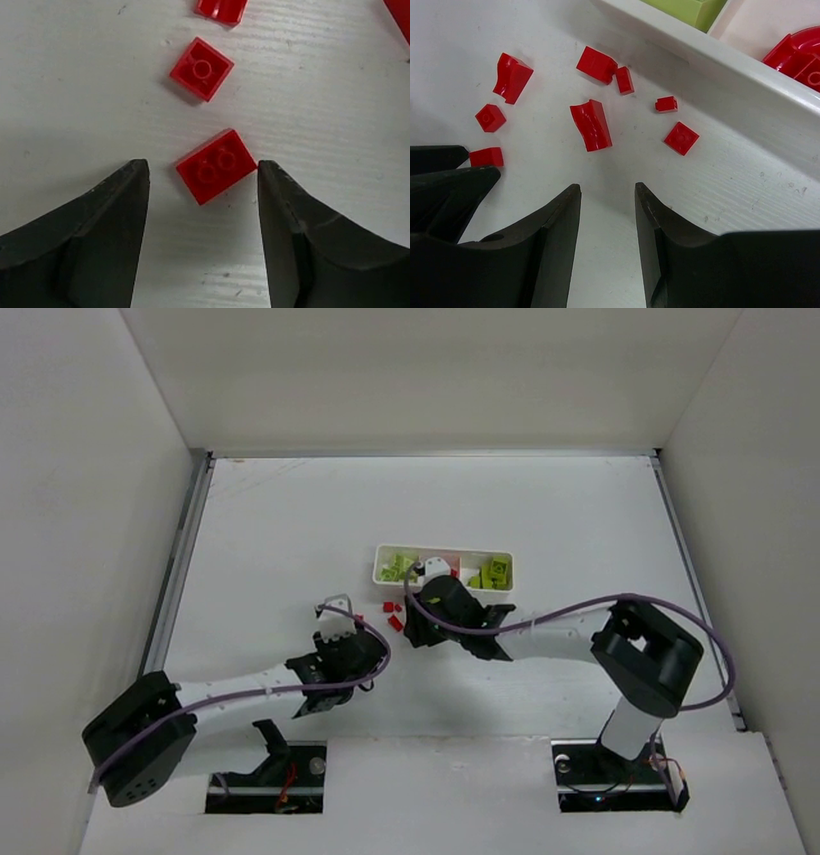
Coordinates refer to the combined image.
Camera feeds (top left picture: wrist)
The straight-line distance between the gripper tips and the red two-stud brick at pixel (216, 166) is 0.1 inches.
